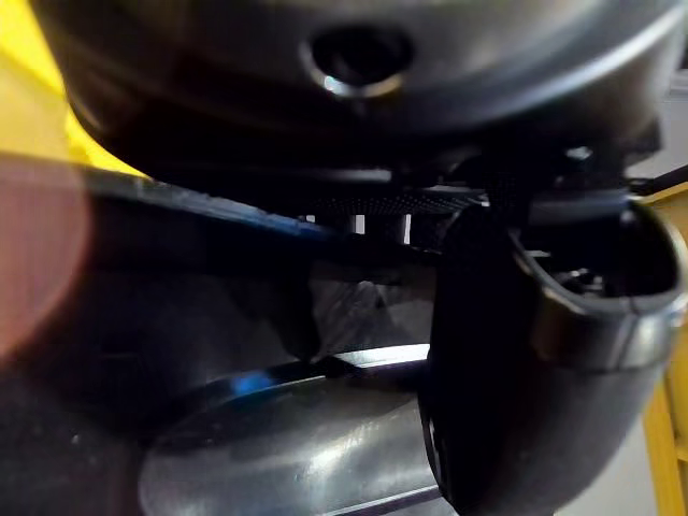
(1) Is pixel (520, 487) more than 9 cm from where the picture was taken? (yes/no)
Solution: No
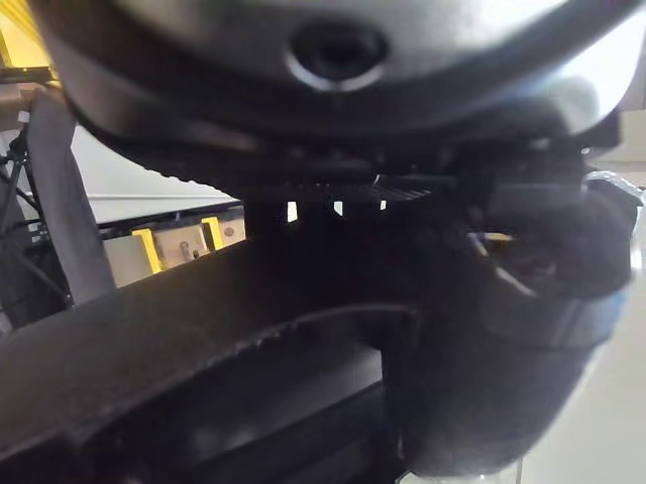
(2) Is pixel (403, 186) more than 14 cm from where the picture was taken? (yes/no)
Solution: No
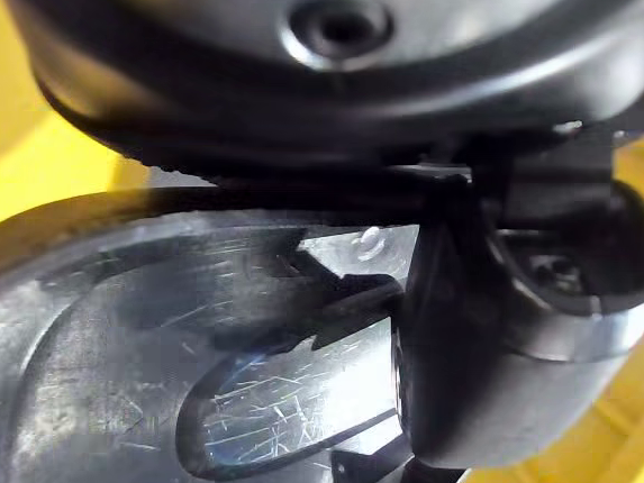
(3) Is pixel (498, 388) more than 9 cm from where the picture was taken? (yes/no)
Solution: No
